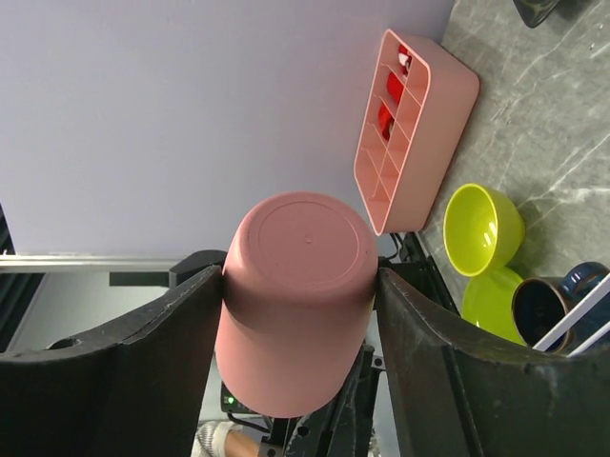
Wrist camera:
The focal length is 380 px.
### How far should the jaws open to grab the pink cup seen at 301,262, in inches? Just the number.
2

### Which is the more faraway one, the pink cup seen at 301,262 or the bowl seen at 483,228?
bowl

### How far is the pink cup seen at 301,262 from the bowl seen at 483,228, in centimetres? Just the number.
41

